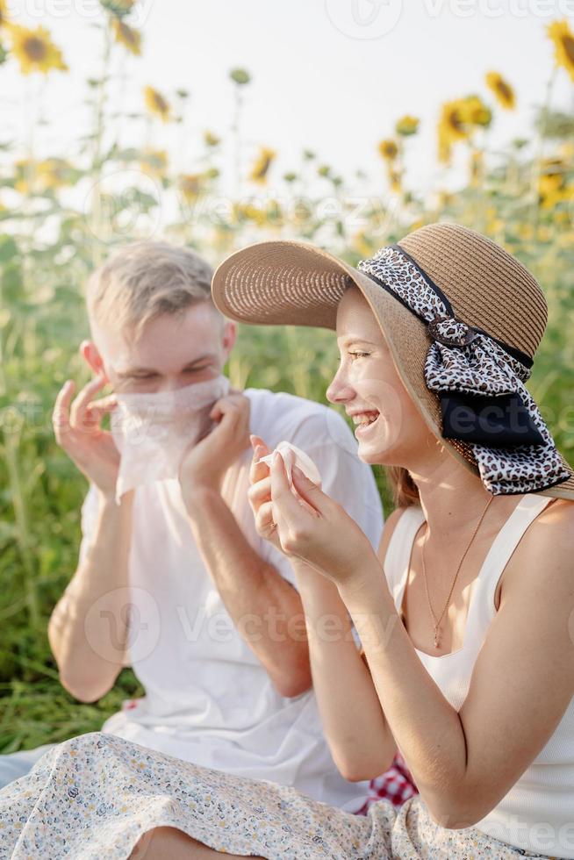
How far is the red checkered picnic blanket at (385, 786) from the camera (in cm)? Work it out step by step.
Opposite edges: (359, 813), (407, 768)
Actual size ≈ 13.3 cm
Apparent size = √((407 − 359)² + (813 − 768)²) = 66 px
Focal length ≈ 970 px
Distance = focal length × actual size / apparent size = 970 × 13.3 / 66 = 195.5 cm
